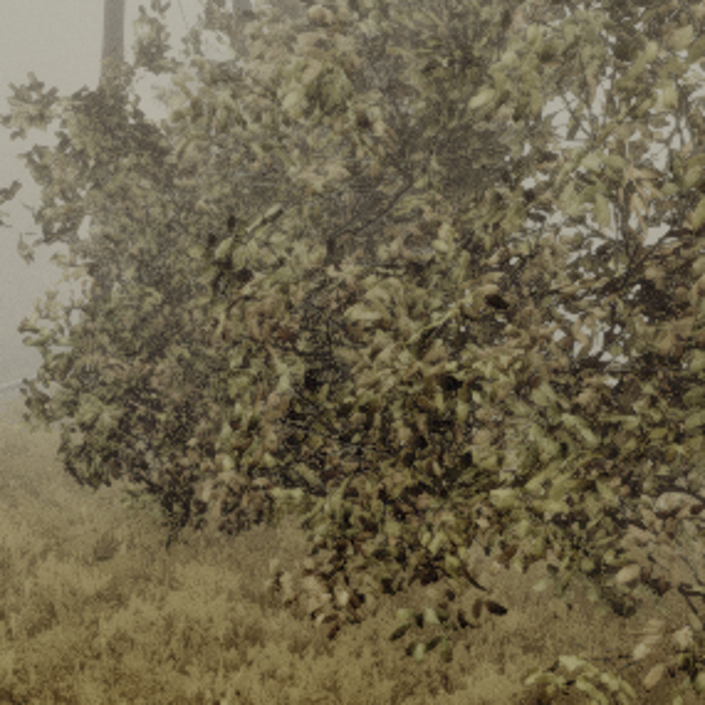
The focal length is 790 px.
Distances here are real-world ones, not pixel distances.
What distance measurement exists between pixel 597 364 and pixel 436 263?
117 centimetres

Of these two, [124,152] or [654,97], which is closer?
[654,97]

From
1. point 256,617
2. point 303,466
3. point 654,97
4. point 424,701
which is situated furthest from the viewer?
point 303,466

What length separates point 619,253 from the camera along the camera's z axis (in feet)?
16.2

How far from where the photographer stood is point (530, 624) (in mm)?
6010

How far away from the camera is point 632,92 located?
4106mm

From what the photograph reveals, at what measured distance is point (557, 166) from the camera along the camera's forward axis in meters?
5.34

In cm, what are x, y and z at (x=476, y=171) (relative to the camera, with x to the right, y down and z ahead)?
(91, -130, 624)

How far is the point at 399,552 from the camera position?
4609mm

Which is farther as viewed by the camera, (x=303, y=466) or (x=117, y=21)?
(x=117, y=21)

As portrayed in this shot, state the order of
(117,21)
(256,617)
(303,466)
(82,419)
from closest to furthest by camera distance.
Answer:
(256,617) → (303,466) → (82,419) → (117,21)

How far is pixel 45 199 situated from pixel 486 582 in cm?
510

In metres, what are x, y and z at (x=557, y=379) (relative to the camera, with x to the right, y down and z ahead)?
(1.19, 0.19, 4.74)

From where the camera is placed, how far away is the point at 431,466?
4.08m

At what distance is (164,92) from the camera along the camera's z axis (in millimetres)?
10814

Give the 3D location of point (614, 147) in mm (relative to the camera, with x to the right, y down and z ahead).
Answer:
(1583, -1206, 5149)

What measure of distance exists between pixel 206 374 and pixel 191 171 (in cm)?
188

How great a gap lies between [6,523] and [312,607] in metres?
4.14

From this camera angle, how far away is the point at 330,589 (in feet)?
13.1

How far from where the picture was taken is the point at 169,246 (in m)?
7.69

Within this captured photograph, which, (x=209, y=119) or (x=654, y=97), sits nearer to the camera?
(x=654, y=97)

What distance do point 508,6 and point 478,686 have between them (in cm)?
392

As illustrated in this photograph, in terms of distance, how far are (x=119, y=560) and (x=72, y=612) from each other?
645 mm
